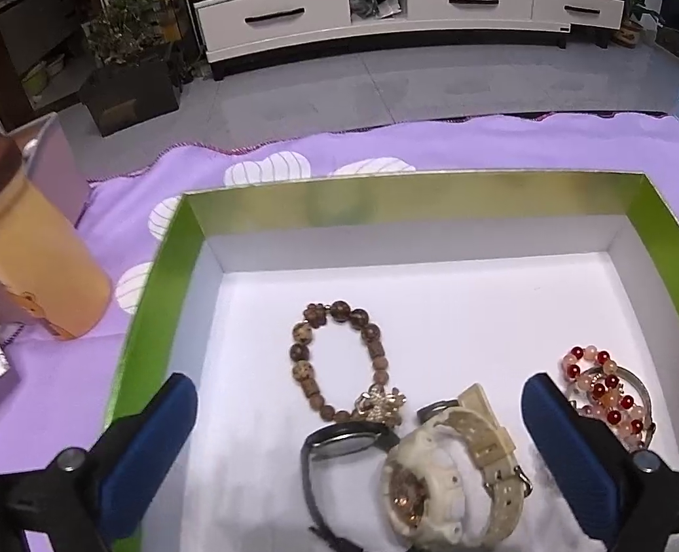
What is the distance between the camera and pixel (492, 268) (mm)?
approximately 243 millimeters

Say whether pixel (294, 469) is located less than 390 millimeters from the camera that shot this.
yep

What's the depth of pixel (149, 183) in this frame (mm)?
approximately 335 millimeters

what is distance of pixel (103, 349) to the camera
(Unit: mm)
approximately 238 millimeters

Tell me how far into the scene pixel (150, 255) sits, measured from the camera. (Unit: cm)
approximately 28.9 centimeters

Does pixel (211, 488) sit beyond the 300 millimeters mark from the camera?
nope

